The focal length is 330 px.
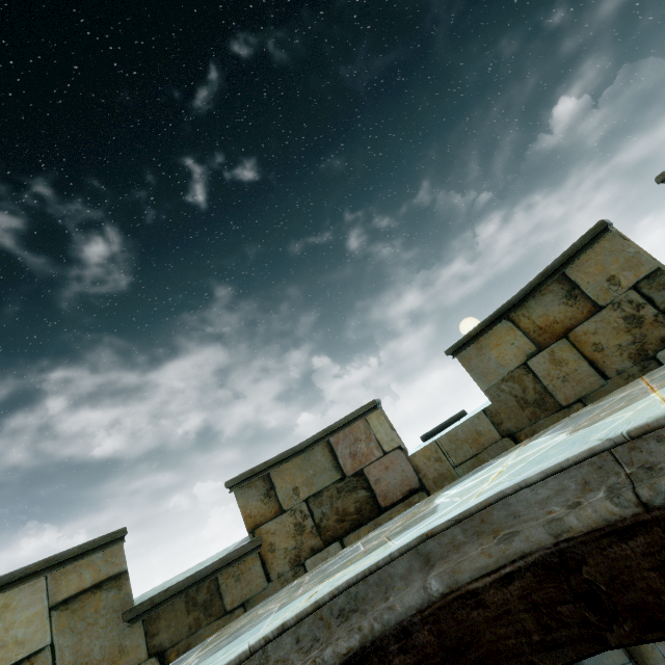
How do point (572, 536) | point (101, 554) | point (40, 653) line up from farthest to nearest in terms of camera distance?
point (101, 554)
point (40, 653)
point (572, 536)

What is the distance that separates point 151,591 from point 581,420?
16.3ft

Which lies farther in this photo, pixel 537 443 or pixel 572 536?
pixel 537 443

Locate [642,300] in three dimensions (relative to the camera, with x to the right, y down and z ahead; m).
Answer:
(3.06, -0.31, 3.28)

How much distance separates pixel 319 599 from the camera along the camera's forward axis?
70.0 inches

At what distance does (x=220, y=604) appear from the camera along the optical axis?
3811 millimetres

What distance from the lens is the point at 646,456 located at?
1.34 meters

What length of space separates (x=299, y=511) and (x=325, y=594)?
9.33 feet

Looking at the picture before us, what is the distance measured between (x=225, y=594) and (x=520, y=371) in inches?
172

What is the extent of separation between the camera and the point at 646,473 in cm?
132

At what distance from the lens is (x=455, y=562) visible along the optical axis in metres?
1.69

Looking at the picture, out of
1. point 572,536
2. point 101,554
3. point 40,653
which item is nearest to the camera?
point 572,536

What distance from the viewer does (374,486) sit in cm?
448

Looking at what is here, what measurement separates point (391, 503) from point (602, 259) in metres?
3.75

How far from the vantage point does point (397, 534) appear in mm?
2791

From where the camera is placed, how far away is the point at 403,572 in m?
1.79

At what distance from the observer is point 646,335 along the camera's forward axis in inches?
129

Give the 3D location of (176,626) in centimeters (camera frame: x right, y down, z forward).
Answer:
(-168, 316, 358)

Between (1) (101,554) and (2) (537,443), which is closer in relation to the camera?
(2) (537,443)

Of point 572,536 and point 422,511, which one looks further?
point 422,511

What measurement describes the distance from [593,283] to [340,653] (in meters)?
3.96

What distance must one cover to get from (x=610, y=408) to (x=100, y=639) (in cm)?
513

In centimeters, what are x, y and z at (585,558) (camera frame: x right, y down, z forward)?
(110, 98, 144)
